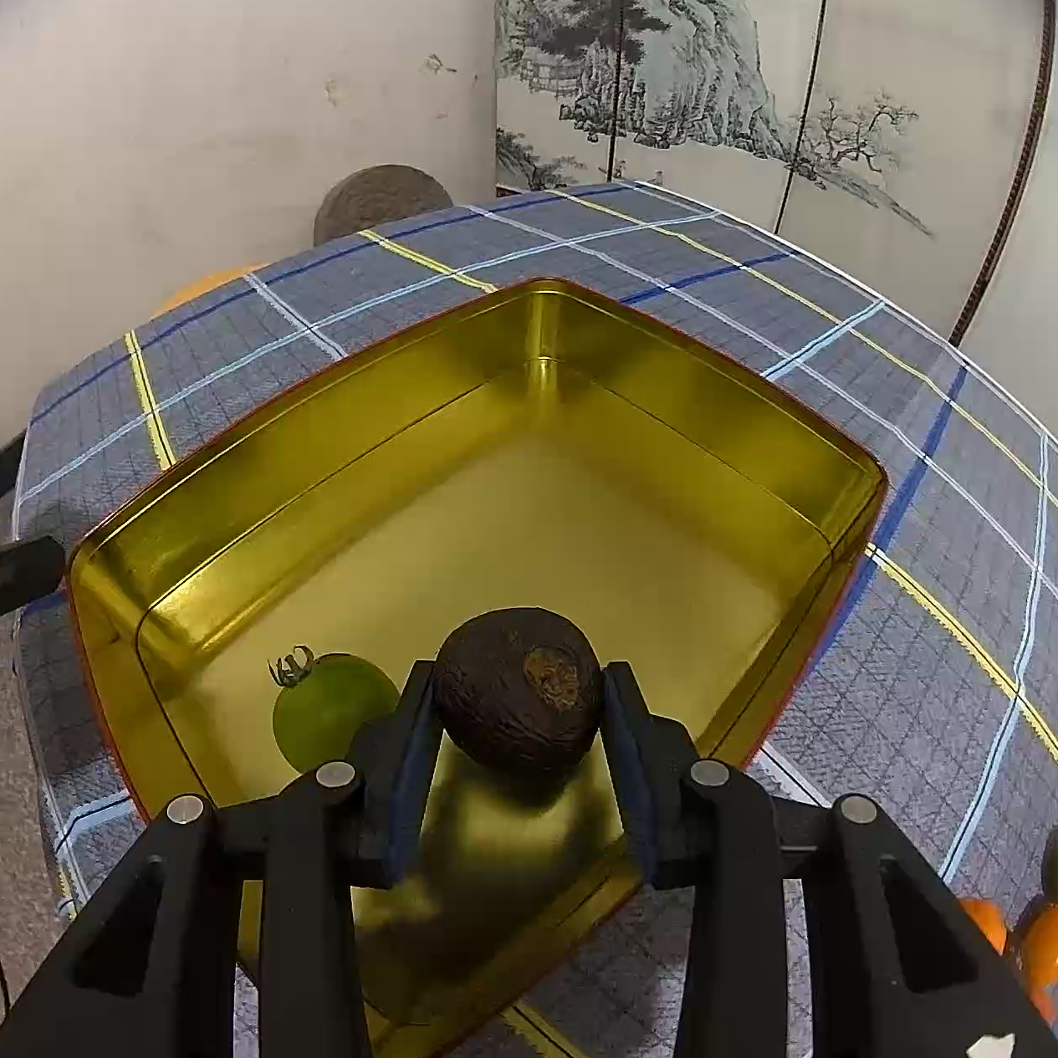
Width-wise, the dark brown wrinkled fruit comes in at 36 mm.
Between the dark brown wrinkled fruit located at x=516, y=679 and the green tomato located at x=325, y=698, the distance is 51 mm.
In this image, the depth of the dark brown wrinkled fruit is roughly 103 mm.
